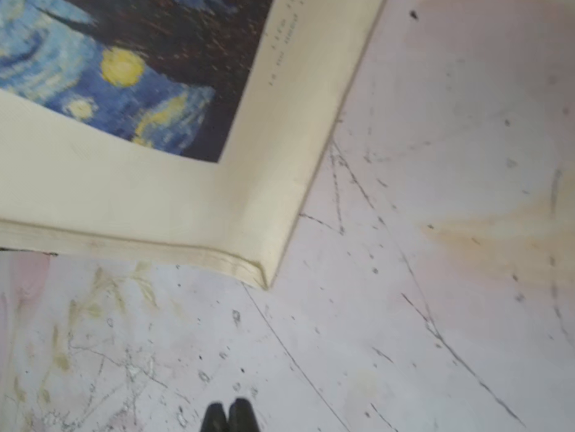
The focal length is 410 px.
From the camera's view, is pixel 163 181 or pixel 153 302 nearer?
pixel 163 181

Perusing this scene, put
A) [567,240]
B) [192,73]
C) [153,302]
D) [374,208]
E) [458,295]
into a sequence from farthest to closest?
[153,302]
[374,208]
[458,295]
[567,240]
[192,73]

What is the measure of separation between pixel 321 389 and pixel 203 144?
0.464ft

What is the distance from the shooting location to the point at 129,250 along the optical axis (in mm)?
203

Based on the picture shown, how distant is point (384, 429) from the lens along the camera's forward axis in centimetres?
21.8

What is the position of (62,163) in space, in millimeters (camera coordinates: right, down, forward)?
(-88, -19, 148)

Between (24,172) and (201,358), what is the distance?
187mm

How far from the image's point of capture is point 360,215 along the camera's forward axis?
0.231m

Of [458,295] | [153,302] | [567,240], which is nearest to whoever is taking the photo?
[567,240]

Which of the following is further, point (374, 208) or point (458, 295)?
point (374, 208)

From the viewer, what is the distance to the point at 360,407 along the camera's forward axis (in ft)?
0.741

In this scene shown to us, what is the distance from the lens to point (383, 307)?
221mm

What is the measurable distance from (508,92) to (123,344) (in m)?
0.319

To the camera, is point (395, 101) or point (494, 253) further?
point (395, 101)

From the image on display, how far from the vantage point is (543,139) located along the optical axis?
18.8 centimetres

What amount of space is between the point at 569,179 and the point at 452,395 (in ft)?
0.321

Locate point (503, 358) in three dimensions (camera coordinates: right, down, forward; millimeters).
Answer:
(87, 54, 193)

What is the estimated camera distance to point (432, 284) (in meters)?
0.209

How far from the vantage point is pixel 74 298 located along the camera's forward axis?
396 millimetres

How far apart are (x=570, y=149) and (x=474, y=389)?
101 mm

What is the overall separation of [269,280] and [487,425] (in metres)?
0.123

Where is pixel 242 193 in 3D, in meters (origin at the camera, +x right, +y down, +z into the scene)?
(-0.027, -0.012, 0.232)

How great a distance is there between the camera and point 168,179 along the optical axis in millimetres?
185
